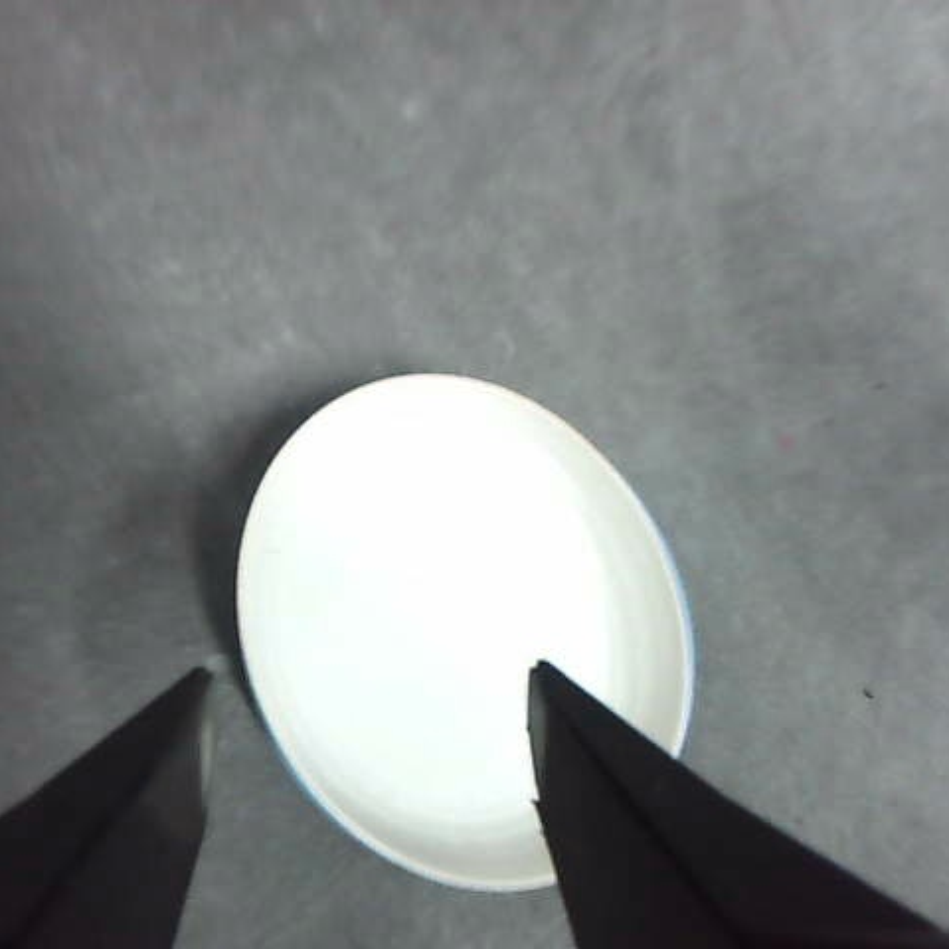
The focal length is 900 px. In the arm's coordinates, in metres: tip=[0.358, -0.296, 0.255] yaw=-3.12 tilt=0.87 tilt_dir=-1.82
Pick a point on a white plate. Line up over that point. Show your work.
White plate: pixel (441, 538)
Going straight down, the gripper lands at: (186, 839)
Error right in the image ≈ 0.099 m
Error up in the image ≈ 0.123 m
Image right, in the arm's axes = (cos(yaw), sin(yaw)) = (cos(-3.12), sin(-3.12)) = (-1.000, -0.022)
Image up, in the arm's axes = (-sin(yaw), cos(yaw)) = (0.022, -1.000)
Move = error right × image right + error up × image up = 0.099 × (-1.000, -0.022) + 0.123 × (0.022, -1.000) = (-0.096, -0.125) m
Goal = tip + move = (0.358, -0.296) + (-0.096, -0.125) = (0.262, -0.421) m
Distance to move = √((-0.096)² + (-0.125)²) = 0.158 m
Lined up before the move (within 0.02 m)? 0.158 ≥ 0.02, so no
